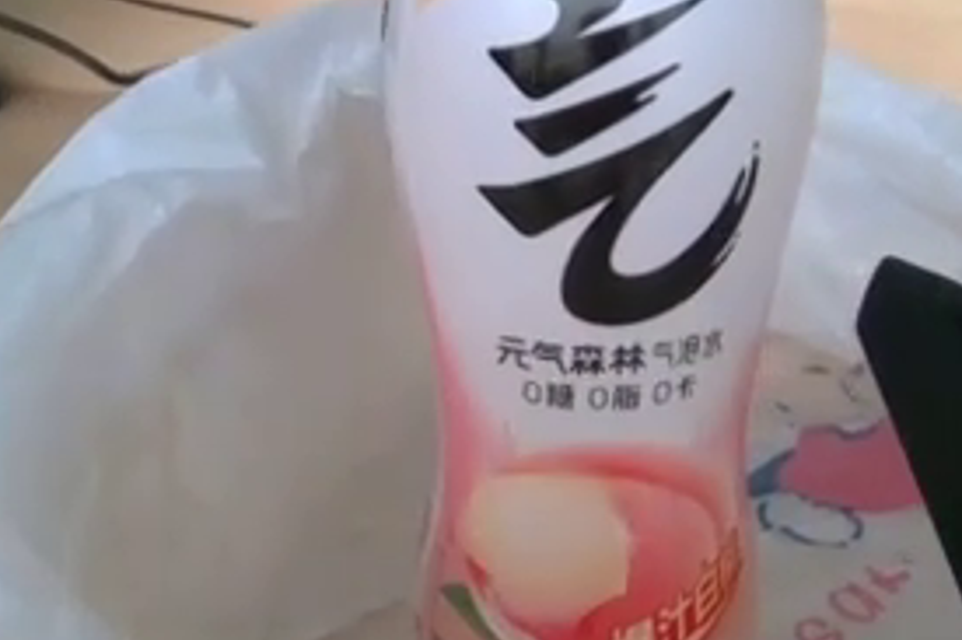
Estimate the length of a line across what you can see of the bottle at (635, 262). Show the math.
True span ≈ 4.9 cm
Opposite edges: (421, 262), (778, 262)
Span in pixels = 778 - 421 = 357 px
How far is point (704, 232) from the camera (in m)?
0.15
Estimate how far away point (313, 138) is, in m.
0.24
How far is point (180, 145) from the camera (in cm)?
21.6
